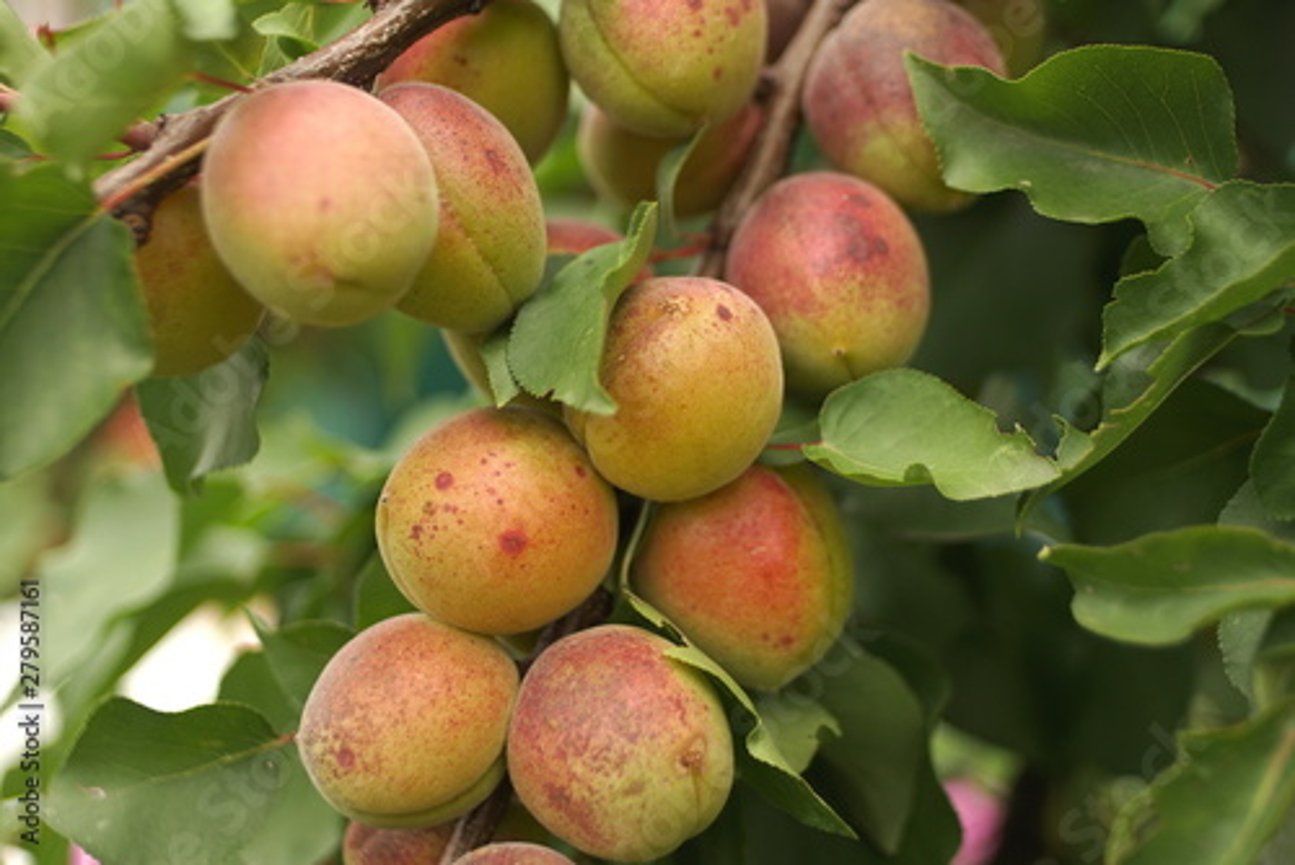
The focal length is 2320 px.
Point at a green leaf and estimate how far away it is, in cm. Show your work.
Pixel: (1089, 133)
Edge pixels: (923, 117), (1234, 148)
Span in pixels = √((1234 − 923)² + (148 − 117)²) = 313 px
True span ≈ 6.2 cm
Distance from the camera = focal length × true span / span in pixels = 2320 × 6.2 / 313 = 46.0 cm
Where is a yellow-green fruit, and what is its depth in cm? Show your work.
Pixel: (472, 213)
Edge pixels: (454, 91), (490, 327)
Span in pixels = √((490 − 454)² + (327 − 91)²) = 239 px
True span ≈ 4.6 cm
Distance from the camera = focal length × true span / span in pixels = 2320 × 4.6 / 239 = 44.7 cm
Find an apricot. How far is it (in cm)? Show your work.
Pixel: (319, 200)
Edge pixels: (249, 94), (387, 306)
Span in pixels = √((387 − 249)² + (306 − 94)²) = 253 px
True span ≈ 4.5 cm
Distance from the camera = focal length × true span / span in pixels = 2320 × 4.5 / 253 = 41.3 cm
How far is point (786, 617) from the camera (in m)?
0.473
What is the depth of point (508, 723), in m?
0.457
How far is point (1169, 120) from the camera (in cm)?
45.9
